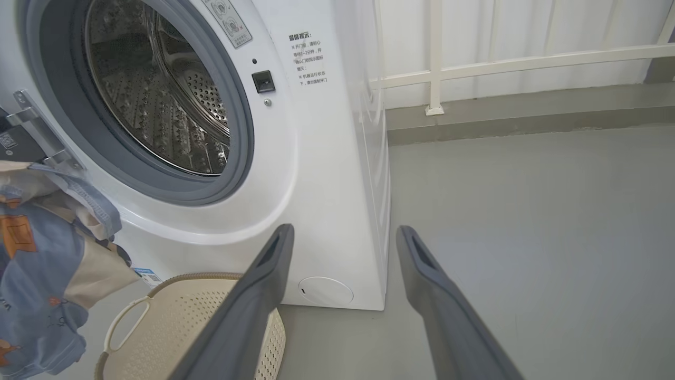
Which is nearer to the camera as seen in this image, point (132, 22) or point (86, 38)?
point (86, 38)

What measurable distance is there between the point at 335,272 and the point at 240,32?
36.6 centimetres

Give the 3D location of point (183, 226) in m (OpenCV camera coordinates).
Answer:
(-0.289, 0.073, 0.473)

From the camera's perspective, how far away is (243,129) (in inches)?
12.88

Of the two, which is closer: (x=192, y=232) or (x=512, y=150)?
(x=192, y=232)

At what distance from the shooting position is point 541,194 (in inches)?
26.74

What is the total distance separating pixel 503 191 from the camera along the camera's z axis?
0.72 meters

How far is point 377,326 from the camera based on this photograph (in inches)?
19.47

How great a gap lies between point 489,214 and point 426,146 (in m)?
0.43

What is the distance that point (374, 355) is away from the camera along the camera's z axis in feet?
1.49

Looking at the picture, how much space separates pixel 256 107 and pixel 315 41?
0.11 meters

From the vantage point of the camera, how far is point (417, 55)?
3.191ft

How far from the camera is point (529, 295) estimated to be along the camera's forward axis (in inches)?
18.90

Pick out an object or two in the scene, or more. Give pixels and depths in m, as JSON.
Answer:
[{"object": "washing machine", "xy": [327, 173], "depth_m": 0.322}]

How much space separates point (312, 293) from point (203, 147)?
41.3 centimetres

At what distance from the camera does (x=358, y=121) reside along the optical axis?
29.9cm

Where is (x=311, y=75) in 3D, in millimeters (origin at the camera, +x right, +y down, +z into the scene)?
(-27, -111, 255)

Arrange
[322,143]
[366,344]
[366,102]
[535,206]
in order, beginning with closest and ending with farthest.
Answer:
[322,143] < [366,102] < [366,344] < [535,206]
